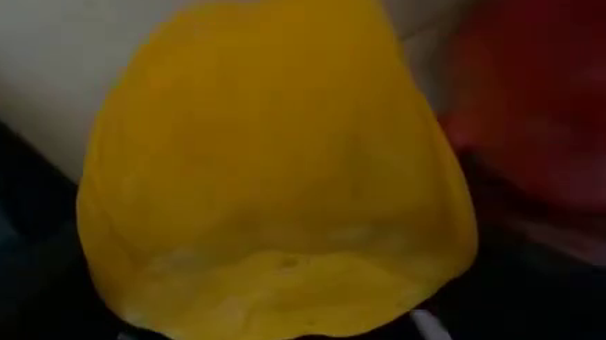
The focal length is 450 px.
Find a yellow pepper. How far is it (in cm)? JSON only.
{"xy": [278, 166], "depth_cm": 6.8}
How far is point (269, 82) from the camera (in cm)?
7.2
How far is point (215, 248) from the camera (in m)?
0.07
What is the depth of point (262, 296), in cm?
8.0
